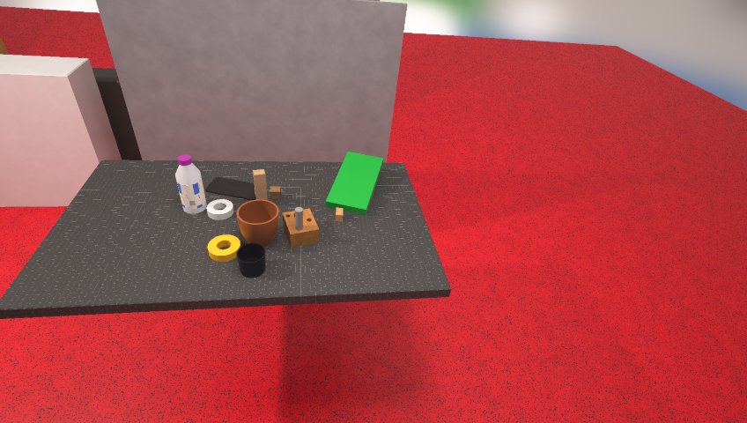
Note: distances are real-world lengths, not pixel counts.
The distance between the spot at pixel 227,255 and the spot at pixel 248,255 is 1.8 inches.
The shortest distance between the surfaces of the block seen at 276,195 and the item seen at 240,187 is 1.1 inches.
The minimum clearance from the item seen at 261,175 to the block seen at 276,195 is 0.4 inches.
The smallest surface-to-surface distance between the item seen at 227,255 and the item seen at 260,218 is 0.5 inches.
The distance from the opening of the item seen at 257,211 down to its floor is 3.2 inches.
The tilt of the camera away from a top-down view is 52°.
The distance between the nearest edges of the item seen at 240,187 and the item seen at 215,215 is 1.5 inches.
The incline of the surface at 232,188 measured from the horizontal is 0°.
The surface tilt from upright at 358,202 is 80°.
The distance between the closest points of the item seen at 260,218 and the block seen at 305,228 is 0.7 inches.
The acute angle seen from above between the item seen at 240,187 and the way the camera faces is 84°.
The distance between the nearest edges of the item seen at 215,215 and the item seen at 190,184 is 0.4 inches.
